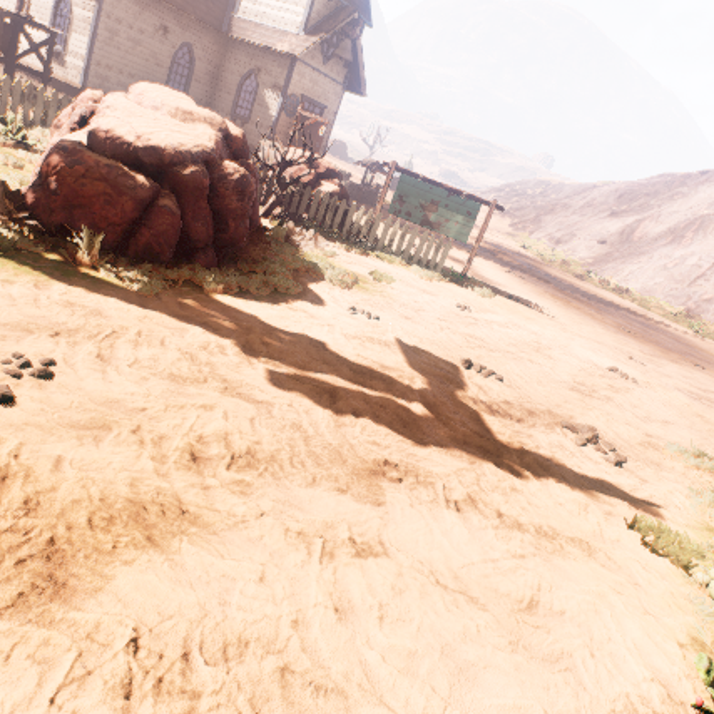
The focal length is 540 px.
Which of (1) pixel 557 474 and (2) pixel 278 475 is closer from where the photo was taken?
(2) pixel 278 475

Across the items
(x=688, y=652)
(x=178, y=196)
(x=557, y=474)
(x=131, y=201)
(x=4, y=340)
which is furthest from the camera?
(x=178, y=196)

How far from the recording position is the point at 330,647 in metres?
2.64

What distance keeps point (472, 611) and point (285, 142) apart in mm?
23687

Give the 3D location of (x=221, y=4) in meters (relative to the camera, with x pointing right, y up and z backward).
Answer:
(-6.01, 15.74, -23.01)

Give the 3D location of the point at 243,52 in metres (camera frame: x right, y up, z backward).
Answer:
(-5.01, 13.51, -22.99)

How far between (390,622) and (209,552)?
40.3 inches

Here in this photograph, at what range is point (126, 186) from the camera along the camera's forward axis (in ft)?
20.3

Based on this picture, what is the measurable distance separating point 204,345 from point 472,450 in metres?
2.76

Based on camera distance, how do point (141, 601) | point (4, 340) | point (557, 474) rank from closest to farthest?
1. point (141, 601)
2. point (4, 340)
3. point (557, 474)

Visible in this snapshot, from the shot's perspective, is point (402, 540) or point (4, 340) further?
point (4, 340)

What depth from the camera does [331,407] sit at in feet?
16.3

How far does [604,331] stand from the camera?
1551cm

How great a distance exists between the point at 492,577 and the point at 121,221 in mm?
5504

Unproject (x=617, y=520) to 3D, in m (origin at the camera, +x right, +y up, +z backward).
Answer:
(2.38, -1.48, -4.90)

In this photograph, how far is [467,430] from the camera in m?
5.50

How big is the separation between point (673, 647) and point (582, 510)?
1.43 meters

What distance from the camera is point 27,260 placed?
18.5 ft

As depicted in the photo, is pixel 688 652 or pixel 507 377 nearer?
pixel 688 652

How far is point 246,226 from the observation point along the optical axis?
764cm

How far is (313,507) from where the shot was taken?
3590 millimetres

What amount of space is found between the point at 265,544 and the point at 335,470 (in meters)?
1.00

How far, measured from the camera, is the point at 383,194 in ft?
47.4
